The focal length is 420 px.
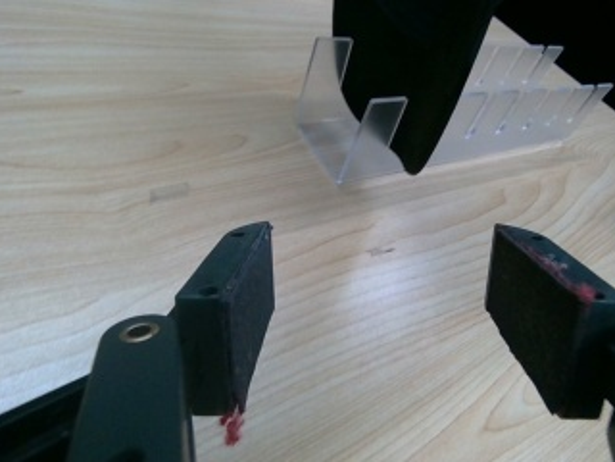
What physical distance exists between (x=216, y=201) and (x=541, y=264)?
0.195 m

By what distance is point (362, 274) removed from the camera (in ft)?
0.776

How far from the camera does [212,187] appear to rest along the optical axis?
25.1cm

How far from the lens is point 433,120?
214 millimetres

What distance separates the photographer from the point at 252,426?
0.567 feet

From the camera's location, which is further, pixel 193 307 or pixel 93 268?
pixel 93 268

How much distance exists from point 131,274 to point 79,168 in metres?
0.075

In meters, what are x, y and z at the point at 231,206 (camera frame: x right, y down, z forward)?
(-0.043, -0.014, 0.245)

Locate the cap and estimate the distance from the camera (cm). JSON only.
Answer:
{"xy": [414, 68], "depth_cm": 23.0}

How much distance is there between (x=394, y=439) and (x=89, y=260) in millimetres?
162

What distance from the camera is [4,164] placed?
0.225m

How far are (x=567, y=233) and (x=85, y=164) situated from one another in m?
0.337

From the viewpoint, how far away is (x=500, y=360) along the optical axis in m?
0.222

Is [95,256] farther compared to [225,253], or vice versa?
[95,256]

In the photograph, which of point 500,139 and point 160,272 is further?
point 500,139

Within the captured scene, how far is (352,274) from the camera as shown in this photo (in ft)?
0.771

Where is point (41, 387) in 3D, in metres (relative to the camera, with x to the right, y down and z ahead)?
(-0.099, 0.059, 0.165)

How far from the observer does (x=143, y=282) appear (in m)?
0.202
